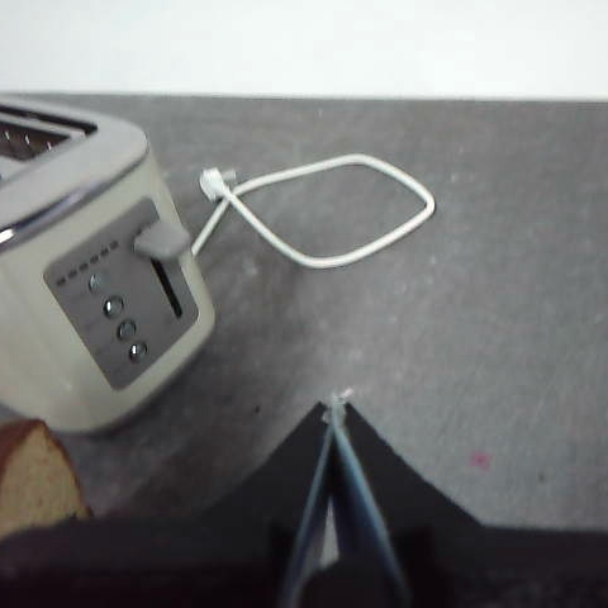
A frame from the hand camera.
camera fixed. does the bread move left or right to get centred horizontally?
A: left
B: right
B
Does the gripper lie to the right of the toaster in the frame?
A: Yes
B: No
A
Suppose the toaster doesn't move. Would the bread have to travel farther from the camera or closer to the camera to reach it?
A: farther
B: closer
A
On screen, must the toaster move down or up to reach the bread?
A: down
B: up
A
